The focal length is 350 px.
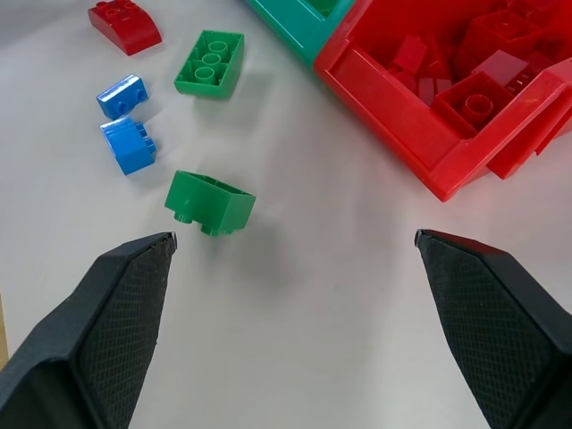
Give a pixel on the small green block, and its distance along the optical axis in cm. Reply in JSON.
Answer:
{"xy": [211, 202], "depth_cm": 16.4}

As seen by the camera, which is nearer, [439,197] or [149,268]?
[149,268]

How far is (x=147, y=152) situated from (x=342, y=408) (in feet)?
0.56

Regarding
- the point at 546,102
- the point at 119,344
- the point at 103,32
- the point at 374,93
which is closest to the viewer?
the point at 119,344

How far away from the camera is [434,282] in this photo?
93 millimetres

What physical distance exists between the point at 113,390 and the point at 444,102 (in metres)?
0.18

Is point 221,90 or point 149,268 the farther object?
point 221,90

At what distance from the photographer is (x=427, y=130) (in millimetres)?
173

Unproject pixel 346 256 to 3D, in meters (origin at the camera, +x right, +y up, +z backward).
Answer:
(0.033, -0.022, -0.183)

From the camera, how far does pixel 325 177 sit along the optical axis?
21.1 centimetres

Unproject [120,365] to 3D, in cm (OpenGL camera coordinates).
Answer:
(-3.1, -2.9, -6.7)

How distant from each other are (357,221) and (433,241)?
9.9cm

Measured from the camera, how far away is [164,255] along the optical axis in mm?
94

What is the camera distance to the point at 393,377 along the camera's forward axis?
5.97 inches

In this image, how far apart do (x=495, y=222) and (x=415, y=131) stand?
2.64 inches

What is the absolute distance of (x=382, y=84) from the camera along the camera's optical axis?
0.19 metres

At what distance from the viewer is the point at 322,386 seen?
15.1cm

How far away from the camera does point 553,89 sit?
5.49 inches
